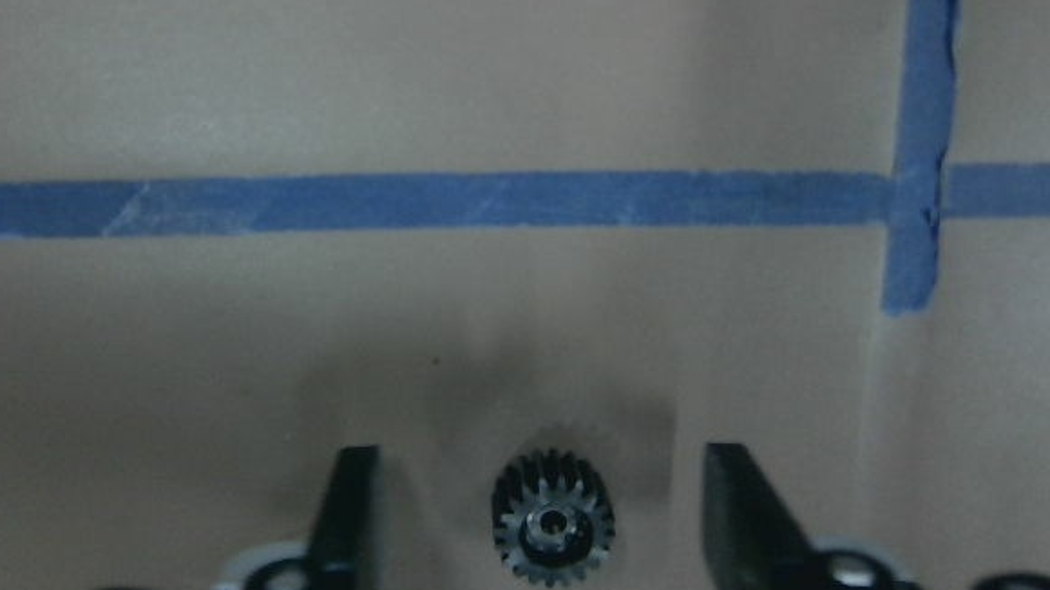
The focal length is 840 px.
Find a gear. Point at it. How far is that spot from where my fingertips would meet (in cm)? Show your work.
Where the fingertips would meet: pixel (540, 487), depth ≈ 16.0 cm
Gear: pixel (553, 516), depth ≈ 15.3 cm
Forward = object depth - fingertip depth = 15.3 - 16.0 = -0.7 cm
Right of the fingertips ≈ 0.2 cm
Down from the fingertips ≈ 0.3 cm
Distance = √(forward² + right² + down²) = √((-0.7)² + 0.2² + 0.3²) = 0.8 cm
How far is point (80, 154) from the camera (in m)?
0.14
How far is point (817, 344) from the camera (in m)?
0.15
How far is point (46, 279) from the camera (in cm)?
14.7
